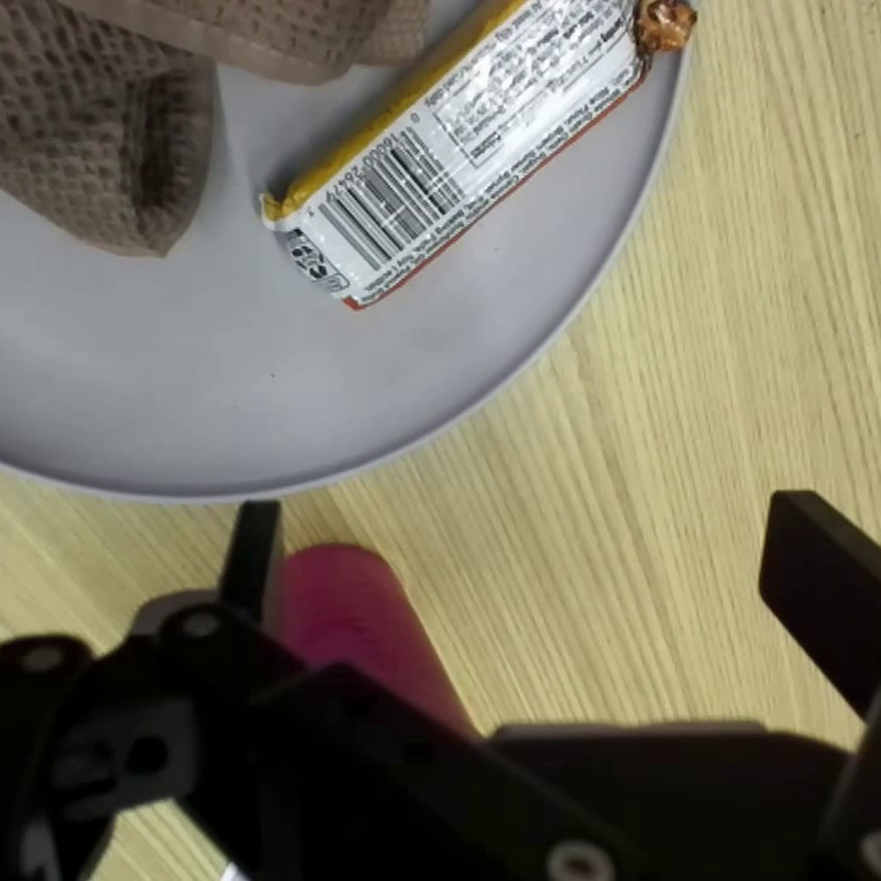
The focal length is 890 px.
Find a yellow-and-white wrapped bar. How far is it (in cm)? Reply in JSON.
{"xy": [448, 147], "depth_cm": 23.1}
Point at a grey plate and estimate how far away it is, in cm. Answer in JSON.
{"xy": [153, 403], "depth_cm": 28.2}
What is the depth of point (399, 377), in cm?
29.1
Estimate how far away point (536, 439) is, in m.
0.32
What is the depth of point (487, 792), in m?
0.08
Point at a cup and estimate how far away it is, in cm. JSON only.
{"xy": [362, 612], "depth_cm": 29.4}
